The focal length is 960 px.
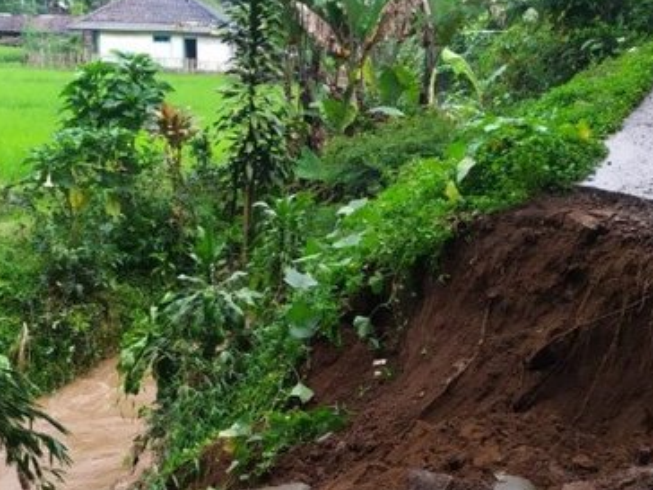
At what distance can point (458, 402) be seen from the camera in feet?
13.0

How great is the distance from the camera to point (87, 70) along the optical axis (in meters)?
10.1

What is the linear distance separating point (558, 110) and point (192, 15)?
22.3 metres

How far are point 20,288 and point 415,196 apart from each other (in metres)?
4.53

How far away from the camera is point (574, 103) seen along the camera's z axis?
22.5 ft

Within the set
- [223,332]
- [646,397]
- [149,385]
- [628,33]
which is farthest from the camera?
[628,33]

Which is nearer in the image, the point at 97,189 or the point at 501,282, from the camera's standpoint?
the point at 501,282

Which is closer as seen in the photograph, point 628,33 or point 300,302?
point 300,302

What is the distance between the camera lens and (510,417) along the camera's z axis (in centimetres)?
368

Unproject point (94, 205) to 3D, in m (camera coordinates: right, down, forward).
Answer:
(-2.23, -0.38, 9.15)

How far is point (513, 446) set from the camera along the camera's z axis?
3.48 m

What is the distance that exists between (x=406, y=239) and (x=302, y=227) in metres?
2.14

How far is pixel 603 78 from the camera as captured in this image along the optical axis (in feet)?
24.9

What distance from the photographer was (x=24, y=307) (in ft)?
27.4

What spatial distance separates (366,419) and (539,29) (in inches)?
275

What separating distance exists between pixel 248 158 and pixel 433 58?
122 inches

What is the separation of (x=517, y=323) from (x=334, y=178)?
401 centimetres

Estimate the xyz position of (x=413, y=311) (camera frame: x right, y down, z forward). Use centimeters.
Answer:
(43, 33, 471)

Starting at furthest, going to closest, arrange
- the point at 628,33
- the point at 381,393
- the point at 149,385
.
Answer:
the point at 628,33 > the point at 149,385 > the point at 381,393

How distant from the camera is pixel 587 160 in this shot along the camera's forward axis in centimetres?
525

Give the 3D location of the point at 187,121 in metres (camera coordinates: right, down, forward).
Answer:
(-1.44, -1.28, 9.86)

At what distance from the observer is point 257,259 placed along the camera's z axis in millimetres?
7001

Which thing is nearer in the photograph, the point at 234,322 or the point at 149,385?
the point at 234,322
